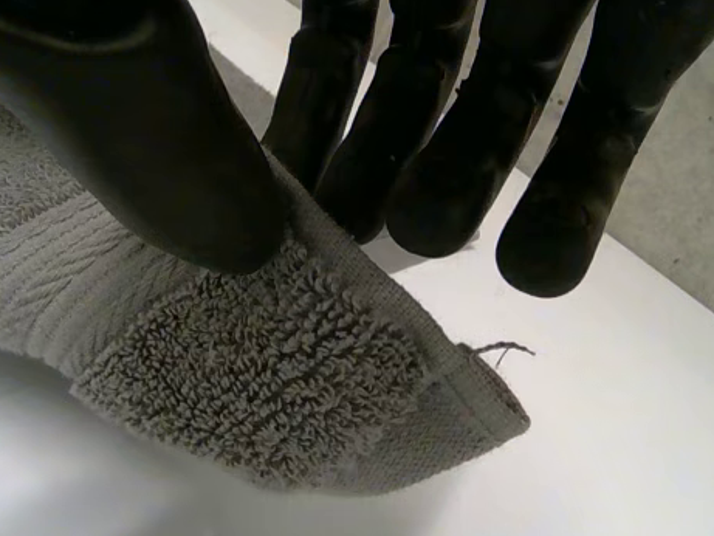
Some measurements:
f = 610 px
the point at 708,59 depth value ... 54.8 cm.
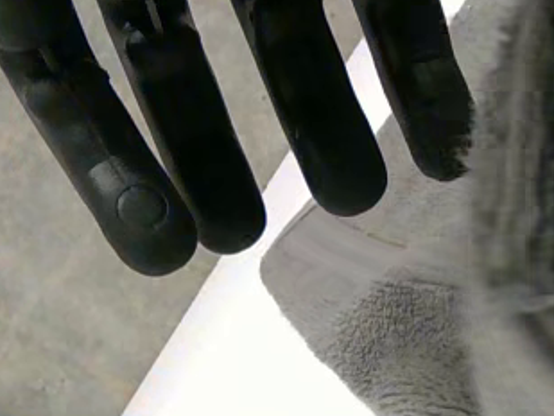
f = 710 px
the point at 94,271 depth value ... 69.8 cm.
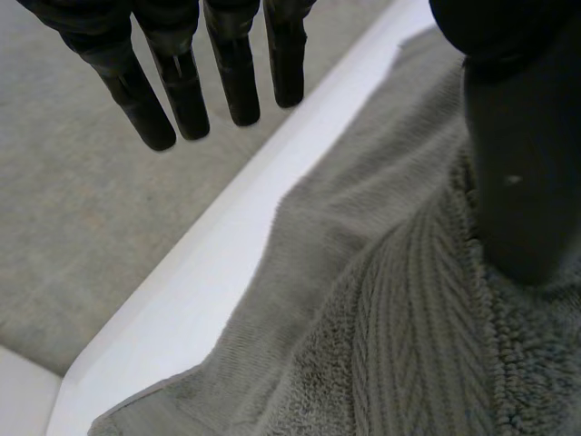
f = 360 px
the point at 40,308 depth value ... 64.1 cm.
